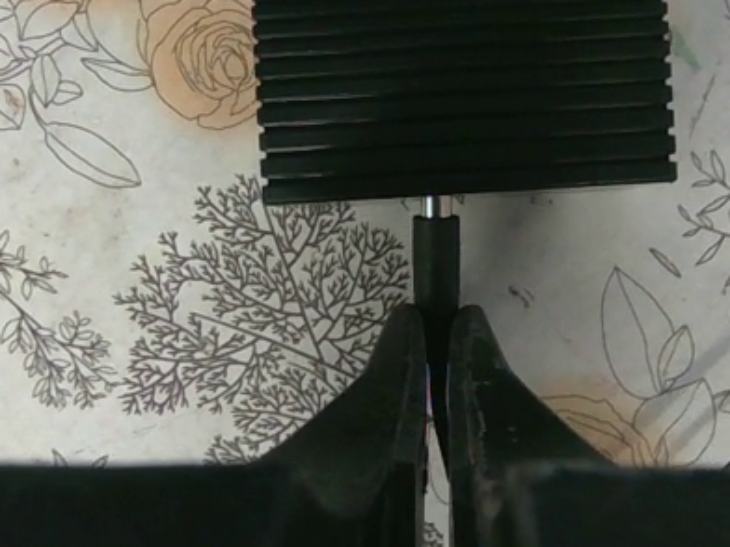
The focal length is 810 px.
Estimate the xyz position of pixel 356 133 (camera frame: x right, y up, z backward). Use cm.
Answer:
(-0.1, 2.2, -12.4)

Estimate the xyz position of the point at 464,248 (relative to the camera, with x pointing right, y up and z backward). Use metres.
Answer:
(0.019, 0.005, -0.152)

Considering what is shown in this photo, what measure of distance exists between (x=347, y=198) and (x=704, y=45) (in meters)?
0.08

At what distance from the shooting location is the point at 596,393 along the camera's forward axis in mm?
153

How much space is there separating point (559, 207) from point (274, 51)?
2.38 inches

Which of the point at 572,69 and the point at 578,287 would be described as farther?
the point at 578,287

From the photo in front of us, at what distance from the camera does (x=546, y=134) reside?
0.405ft

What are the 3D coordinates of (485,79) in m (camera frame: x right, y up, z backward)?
(0.019, 0.030, -0.122)

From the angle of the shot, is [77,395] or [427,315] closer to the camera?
[427,315]

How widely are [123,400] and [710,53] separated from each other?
0.427 ft

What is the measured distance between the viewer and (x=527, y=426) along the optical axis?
3.48 inches

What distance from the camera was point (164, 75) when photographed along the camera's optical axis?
0.505ft

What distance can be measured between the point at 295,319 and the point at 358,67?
5.3 centimetres

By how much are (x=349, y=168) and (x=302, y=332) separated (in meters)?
0.04

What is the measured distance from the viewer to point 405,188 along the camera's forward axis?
12.3cm

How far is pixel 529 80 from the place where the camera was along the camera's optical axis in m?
0.12

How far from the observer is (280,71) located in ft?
0.41

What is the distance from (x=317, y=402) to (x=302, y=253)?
1.13 inches

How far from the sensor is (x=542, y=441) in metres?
0.08

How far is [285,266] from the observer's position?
15.6cm
